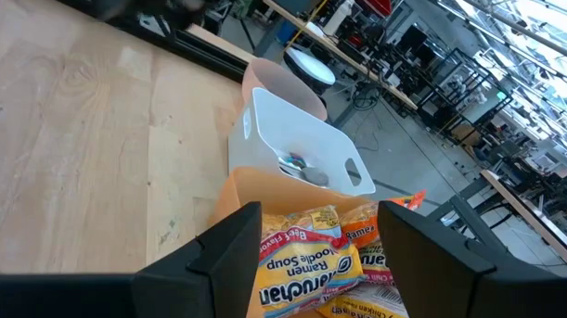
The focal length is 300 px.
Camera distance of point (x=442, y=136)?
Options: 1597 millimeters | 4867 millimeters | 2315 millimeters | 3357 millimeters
4867 millimeters

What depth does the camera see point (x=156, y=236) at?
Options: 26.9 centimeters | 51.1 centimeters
26.9 centimeters

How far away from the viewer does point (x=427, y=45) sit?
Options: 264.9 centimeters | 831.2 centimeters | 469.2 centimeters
469.2 centimeters

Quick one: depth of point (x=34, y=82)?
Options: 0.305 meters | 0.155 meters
0.305 meters

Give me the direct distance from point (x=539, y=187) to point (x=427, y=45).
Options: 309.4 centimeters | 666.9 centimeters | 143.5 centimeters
309.4 centimeters

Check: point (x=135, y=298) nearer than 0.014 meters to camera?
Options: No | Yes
No

